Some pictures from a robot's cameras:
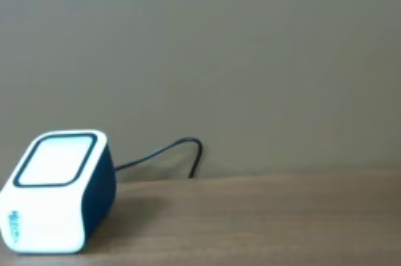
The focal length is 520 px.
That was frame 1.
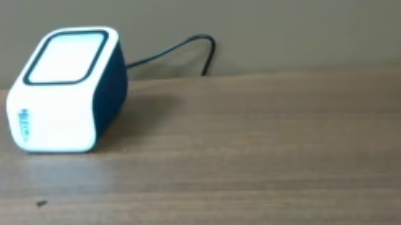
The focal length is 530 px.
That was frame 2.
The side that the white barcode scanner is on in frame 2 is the left.
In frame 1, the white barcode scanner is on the left.
